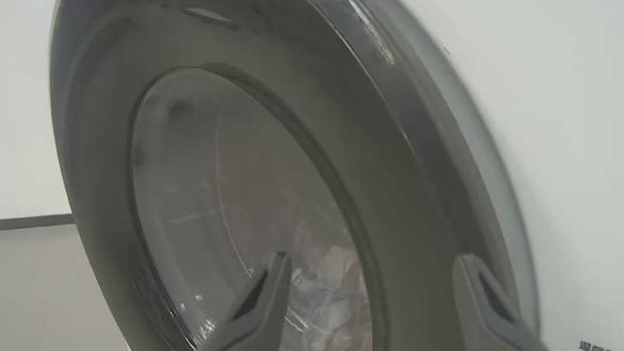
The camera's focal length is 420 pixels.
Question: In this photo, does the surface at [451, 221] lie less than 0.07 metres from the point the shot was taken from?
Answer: No.

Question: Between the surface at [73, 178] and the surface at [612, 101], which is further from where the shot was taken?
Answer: The surface at [73, 178].

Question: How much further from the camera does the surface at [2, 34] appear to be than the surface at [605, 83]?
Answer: 1.260 metres.

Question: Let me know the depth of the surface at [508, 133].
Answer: 0.164 metres.

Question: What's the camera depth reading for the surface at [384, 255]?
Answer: 0.187 metres.

